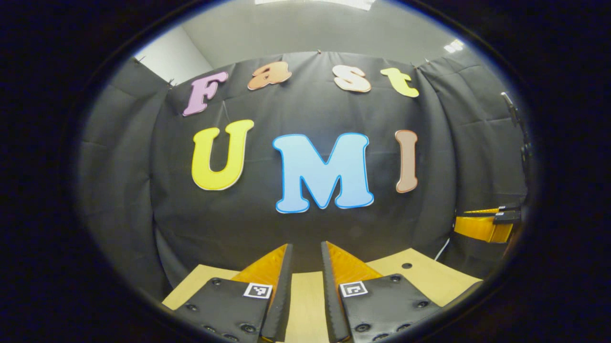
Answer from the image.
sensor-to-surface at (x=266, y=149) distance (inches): 23
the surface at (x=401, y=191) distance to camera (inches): 25
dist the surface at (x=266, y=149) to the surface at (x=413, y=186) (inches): 29
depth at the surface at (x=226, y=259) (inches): 20
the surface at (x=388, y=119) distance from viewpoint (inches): 26
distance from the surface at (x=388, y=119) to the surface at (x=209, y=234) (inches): 41
